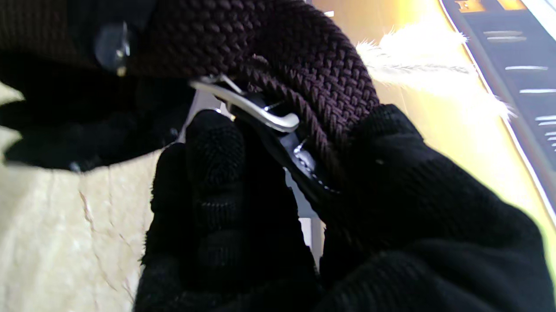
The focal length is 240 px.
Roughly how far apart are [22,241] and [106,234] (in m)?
0.111

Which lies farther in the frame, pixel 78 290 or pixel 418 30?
pixel 418 30

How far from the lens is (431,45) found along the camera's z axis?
56.5 cm

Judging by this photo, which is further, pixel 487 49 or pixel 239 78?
pixel 487 49

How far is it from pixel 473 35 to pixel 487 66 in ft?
0.348

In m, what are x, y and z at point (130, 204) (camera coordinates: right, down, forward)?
(-0.232, 0.077, 0.378)

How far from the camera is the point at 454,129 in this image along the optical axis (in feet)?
1.468

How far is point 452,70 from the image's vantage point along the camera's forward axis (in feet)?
1.696

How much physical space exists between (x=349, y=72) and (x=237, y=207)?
6.5 cm

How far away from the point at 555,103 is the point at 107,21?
686 mm

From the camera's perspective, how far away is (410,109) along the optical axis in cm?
48.2

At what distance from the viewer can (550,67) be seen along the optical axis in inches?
19.13

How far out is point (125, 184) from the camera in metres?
0.365

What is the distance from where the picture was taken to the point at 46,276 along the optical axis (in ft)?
0.798

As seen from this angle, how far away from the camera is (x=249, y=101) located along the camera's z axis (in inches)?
3.62

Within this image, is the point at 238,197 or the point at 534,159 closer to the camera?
the point at 238,197

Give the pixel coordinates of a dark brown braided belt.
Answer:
(278, 63)

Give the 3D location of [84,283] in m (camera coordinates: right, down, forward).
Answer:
(-0.236, 0.156, 0.291)
